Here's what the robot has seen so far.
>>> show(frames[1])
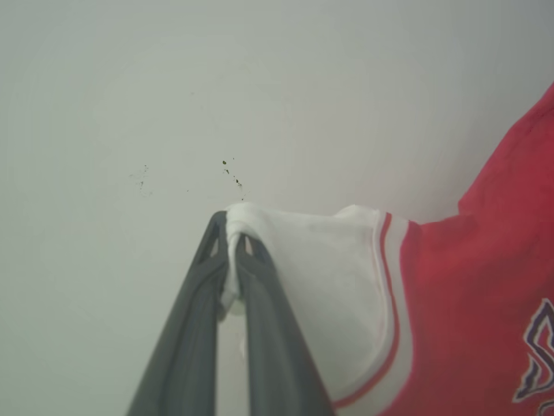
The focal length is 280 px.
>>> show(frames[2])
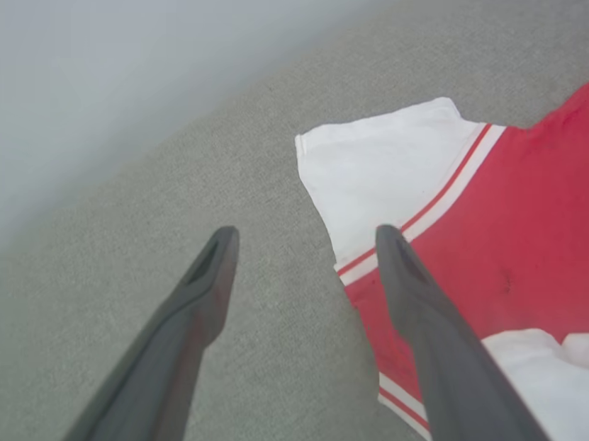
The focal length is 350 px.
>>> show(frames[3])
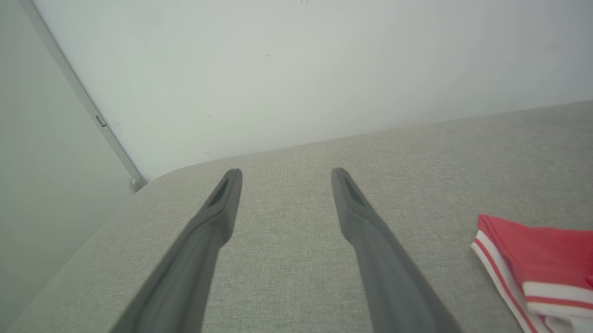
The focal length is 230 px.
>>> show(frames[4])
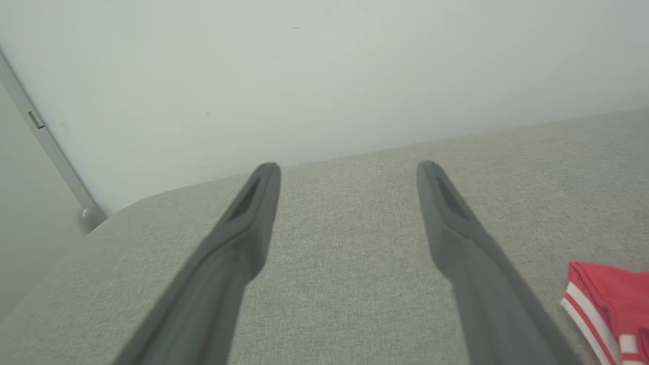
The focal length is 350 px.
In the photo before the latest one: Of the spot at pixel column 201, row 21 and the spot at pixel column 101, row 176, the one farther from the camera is the spot at pixel column 101, row 176.
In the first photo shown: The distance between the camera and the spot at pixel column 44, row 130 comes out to 9 inches.
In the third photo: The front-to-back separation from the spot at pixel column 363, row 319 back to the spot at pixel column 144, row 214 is 8 inches.
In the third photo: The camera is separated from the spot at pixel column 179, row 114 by 26 inches.
